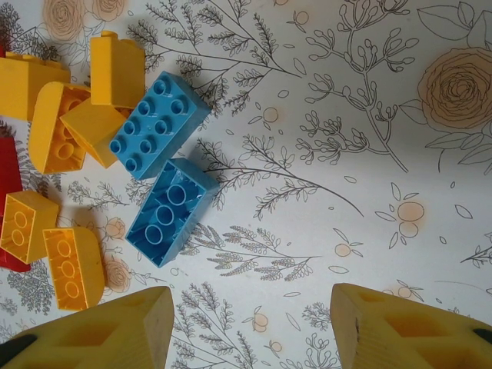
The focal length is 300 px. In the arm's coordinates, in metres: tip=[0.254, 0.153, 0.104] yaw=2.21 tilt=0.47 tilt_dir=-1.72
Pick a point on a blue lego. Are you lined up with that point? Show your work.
Blue lego: at (170, 111)
Where the gripper would land: (302, 226)
Gap right in the picture ≈ -0.074 m
Gap up in the picture ≈ 0.069 m
Picture right, in the arm's axes = (cos(yaw), sin(yaw)) = (cos(2.21), sin(2.21)) = (-0.597, 0.803)
Picture up, in the arm's axes = (-sin(yaw), cos(yaw)) = (-0.803, -0.597)
Move = gap right · picture right + gap up · picture up = -0.074 · (-0.597, 0.803) + 0.069 · (-0.803, -0.597) = (-0.011, -0.101) m
Goal = tip + move = (0.254, 0.153) + (-0.011, -0.101) = (0.243, 0.052) m
Distance to move = √((-0.011)² + (-0.101)²) = 0.102 m
Lined up (within 0.02 m)? 0.102 ≥ 0.02, so no
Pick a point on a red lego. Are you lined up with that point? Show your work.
Red lego: at (11, 184)
Where the gripper would land: (302, 226)
Gap right in the picture ≈ -0.239 m
Gap up in the picture ≈ 0.022 m
Picture right, in the arm's axes = (cos(yaw), sin(yaw)) = (cos(2.21), sin(2.21)) = (-0.597, 0.803)
Picture up, in the arm's axes = (-sin(yaw), cos(yaw)) = (-0.803, -0.597)
Move = gap right · picture right + gap up · picture up = -0.239 · (-0.597, 0.803) + 0.022 · (-0.803, -0.597) = (0.125, -0.205) m
Goal = tip + move = (0.254, 0.153) + (0.125, -0.205) = (0.379, -0.052) m
Distance to move = √(0.125² + (-0.205)²) = 0.240 m
Lined up (within 0.02 m)? 0.240 ≥ 0.02, so no
